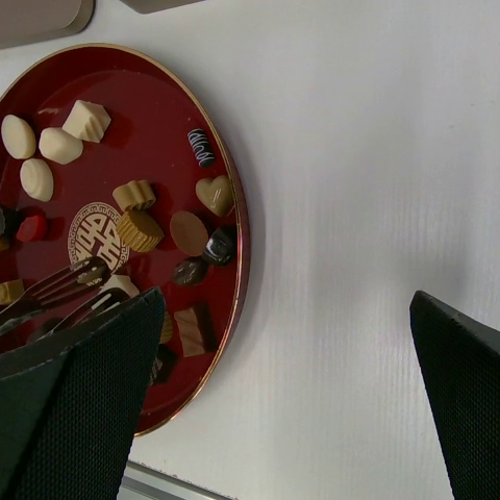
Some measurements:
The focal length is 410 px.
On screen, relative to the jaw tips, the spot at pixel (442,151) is higher.
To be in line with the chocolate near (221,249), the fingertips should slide 0.043 m left.
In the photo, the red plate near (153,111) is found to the left of the gripper.
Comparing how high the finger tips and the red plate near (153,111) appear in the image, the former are lower.
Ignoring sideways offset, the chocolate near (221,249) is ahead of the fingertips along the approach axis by 0.085 m.
